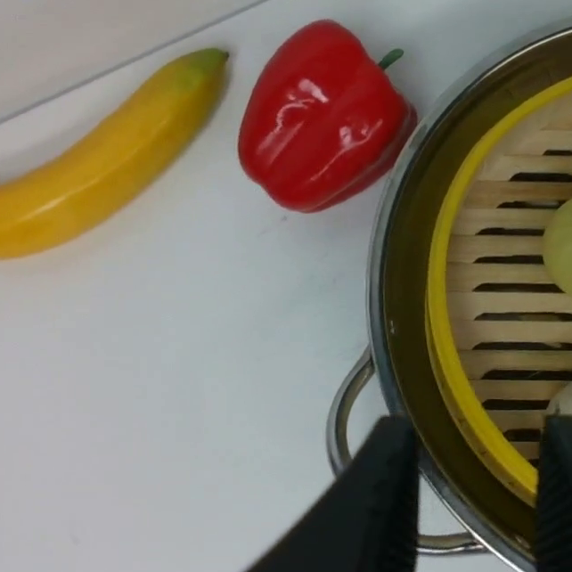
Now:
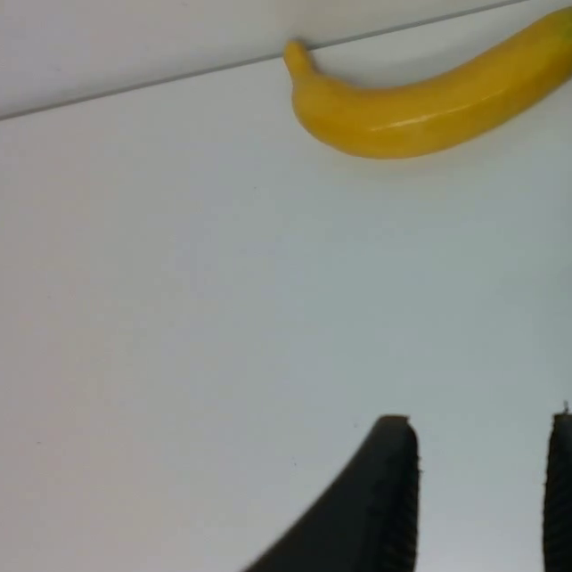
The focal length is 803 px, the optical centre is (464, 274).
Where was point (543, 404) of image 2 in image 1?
[267, 452]
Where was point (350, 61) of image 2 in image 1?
out of view
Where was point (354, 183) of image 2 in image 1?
[4, 289]
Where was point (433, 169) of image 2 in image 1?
[89, 251]
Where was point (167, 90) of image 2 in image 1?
out of view
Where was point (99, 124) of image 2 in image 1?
out of view
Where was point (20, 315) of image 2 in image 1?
out of view
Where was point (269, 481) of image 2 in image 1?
out of view
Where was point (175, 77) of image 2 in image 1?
out of view
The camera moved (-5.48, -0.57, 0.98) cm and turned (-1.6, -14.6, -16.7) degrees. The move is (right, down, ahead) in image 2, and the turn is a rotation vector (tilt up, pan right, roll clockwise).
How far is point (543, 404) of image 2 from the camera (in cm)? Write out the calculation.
In image 1: (267, 452)
Lens distortion: small
Corrected for the turn = (267, 452) rotated by (1.6, 14.6, 16.7) degrees = (436, 391)
Shift in x = 436 - 543 = -107 px
Pixels from centre = 436 - 464 = -28 px
Depth = (focal length * move right - pixels from centre * move ahead) / shift = (803 * (-5.48) - (-28) * 0.98) / (-107) = (-4400.44 - (-27.44)) / (-107) = -4373 / (-107) = 40.9 cm
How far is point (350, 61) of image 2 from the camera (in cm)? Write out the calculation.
In image 1: out of view, so can't triangulate
Depth ≈ 47.7 cm
